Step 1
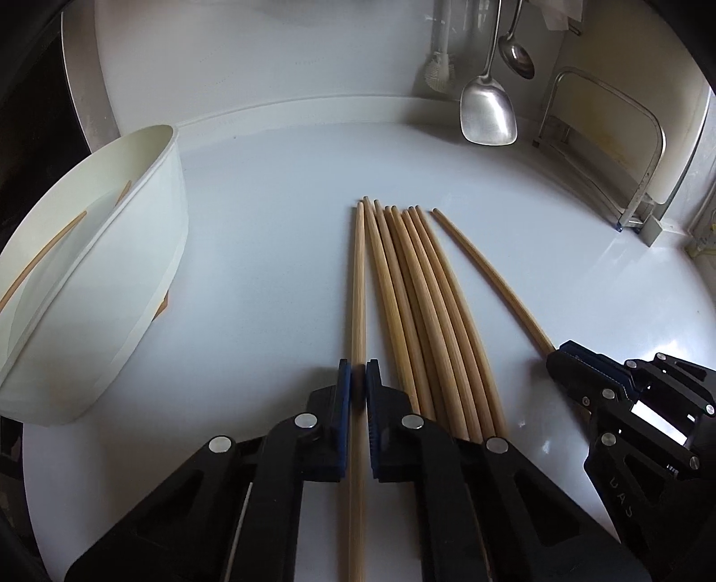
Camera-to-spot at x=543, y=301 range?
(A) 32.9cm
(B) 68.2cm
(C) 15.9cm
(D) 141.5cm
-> (C) 15.9cm
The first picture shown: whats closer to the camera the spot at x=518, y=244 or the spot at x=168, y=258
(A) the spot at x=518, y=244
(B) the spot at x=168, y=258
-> (B) the spot at x=168, y=258
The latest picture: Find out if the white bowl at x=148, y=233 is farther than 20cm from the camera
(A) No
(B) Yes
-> (A) No
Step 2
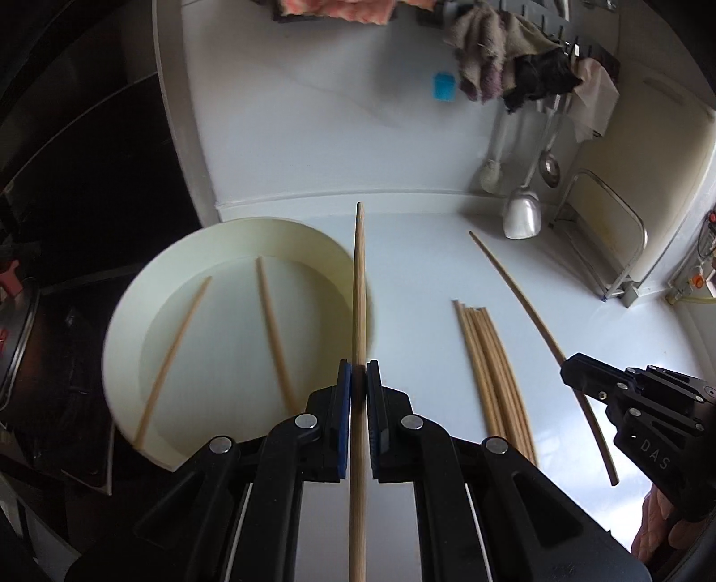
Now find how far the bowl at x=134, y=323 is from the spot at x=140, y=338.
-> 2.1cm.
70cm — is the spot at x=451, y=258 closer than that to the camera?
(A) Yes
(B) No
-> (A) Yes
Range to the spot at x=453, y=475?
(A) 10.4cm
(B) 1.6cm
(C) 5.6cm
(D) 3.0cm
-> (C) 5.6cm
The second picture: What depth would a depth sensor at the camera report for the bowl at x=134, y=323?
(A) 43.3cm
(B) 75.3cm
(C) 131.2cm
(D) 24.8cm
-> (D) 24.8cm
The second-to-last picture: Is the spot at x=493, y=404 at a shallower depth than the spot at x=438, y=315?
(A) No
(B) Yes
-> (B) Yes
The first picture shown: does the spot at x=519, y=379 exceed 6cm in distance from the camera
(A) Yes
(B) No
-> (A) Yes
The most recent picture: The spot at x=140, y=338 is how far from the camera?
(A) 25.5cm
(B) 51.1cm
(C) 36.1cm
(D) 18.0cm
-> (A) 25.5cm
